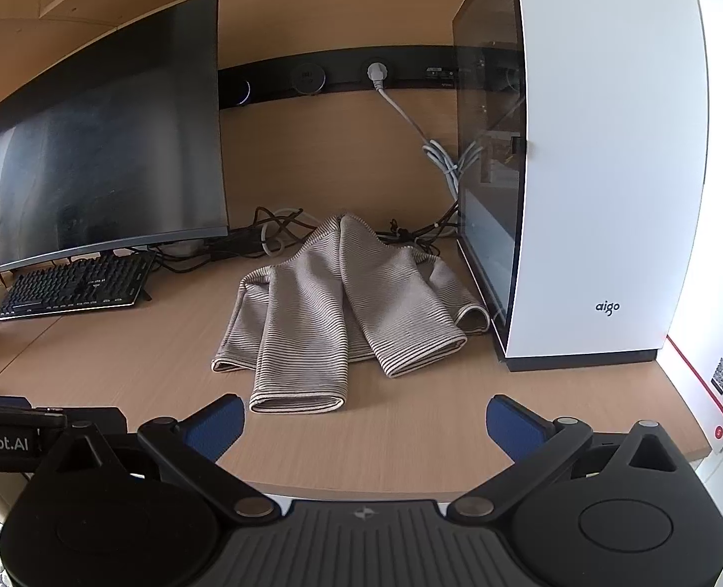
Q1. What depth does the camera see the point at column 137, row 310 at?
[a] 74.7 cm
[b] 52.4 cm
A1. b

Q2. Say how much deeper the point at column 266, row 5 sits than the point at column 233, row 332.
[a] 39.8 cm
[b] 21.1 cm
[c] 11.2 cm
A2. c

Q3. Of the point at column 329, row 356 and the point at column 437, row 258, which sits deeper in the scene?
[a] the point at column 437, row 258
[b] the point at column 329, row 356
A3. a

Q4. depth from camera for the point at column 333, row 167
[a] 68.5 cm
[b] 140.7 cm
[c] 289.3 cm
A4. a

